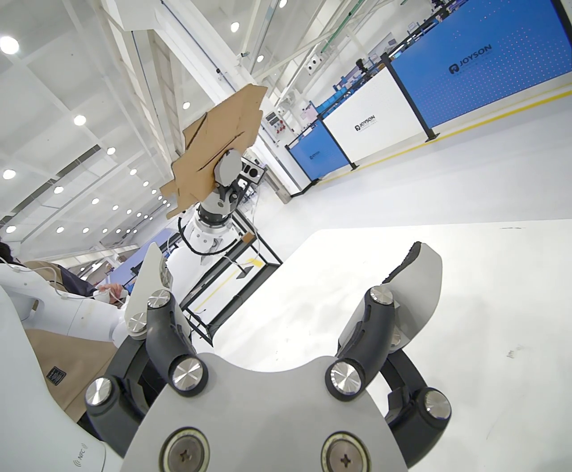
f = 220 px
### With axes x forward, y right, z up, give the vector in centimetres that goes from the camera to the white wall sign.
(267.9, 127.7, 141.6)

